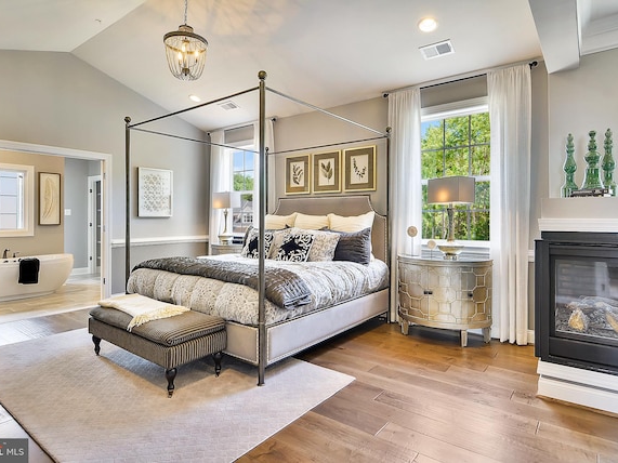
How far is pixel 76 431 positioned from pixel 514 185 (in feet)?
13.1

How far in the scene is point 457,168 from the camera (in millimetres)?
4219

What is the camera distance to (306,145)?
17.6 ft

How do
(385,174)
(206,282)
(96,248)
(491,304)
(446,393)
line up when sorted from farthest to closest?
1. (96,248)
2. (385,174)
3. (491,304)
4. (206,282)
5. (446,393)

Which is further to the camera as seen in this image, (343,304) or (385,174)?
(385,174)

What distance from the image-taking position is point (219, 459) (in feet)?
6.09

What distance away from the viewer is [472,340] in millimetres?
3856

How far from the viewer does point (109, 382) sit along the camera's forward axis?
2.70 meters

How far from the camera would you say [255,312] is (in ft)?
9.01

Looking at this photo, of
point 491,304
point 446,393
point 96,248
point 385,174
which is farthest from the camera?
point 96,248

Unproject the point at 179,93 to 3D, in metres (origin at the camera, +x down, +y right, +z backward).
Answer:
(-2.02, -1.90, -5.40)

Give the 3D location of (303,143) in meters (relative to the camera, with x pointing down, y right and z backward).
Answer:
(-1.28, -0.08, -5.39)

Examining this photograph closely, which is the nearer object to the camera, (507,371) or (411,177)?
(507,371)

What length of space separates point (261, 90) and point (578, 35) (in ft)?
7.16

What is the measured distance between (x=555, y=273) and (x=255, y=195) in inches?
165

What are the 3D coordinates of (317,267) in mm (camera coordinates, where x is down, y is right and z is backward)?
(350, 82, -3599)

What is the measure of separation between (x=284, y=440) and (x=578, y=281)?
7.29 feet

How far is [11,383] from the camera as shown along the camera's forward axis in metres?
2.65

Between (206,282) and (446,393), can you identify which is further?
(206,282)

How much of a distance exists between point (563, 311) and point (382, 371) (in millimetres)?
1360

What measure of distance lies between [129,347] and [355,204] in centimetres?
307

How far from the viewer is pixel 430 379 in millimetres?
2872

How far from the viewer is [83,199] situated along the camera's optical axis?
319 inches
